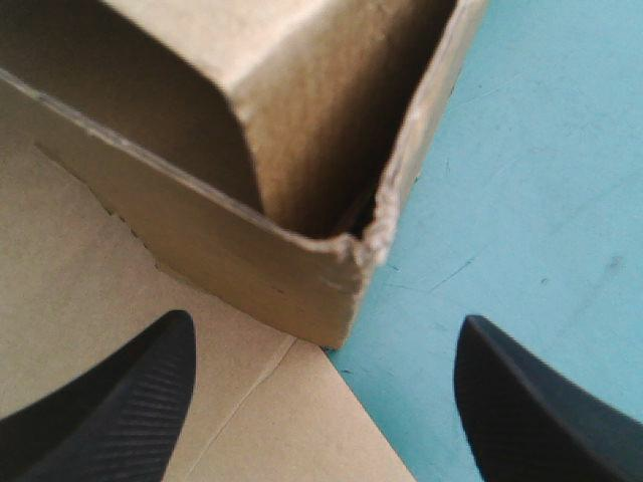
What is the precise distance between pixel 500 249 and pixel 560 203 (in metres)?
0.04

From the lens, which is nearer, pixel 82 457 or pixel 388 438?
pixel 82 457

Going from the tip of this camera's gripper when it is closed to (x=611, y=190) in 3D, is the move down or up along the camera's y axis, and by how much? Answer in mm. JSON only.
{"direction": "up", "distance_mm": 46}

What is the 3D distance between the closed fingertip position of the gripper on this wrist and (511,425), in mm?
46

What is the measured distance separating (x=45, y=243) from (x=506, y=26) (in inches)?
10.98

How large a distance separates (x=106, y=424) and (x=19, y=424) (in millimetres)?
12

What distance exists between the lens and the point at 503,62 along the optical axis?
28.6cm

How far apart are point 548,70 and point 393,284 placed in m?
0.15

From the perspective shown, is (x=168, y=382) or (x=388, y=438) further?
(x=388, y=438)

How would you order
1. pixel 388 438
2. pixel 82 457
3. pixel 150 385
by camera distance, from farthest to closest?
pixel 388 438
pixel 150 385
pixel 82 457

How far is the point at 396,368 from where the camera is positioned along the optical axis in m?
0.23

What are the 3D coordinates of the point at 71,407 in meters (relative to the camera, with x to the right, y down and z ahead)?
(-0.038, 0.029, 0.077)

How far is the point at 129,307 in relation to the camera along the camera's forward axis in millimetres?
237

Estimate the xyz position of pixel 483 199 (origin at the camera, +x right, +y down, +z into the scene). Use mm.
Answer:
(85, -10, 259)

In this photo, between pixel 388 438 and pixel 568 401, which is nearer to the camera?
pixel 568 401

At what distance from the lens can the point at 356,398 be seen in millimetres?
225

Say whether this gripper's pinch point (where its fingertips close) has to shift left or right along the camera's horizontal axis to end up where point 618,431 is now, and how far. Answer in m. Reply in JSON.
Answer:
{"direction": "right", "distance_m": 0.042}

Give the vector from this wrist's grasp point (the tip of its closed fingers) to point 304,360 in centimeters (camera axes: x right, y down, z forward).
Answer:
(-0.8, 3.4, 10.8)

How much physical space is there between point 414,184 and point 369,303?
6.7 cm

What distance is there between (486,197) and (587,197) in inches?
2.04

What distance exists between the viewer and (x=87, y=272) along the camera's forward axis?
0.796 feet

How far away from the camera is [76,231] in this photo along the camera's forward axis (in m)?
0.25

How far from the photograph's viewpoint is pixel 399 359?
9.13 inches

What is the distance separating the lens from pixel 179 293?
9.44 inches

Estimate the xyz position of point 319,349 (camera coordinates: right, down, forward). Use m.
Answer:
(0.000, 0.062, 0.232)

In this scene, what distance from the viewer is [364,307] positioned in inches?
9.43

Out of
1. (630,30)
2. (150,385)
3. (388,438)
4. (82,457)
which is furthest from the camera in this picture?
(630,30)
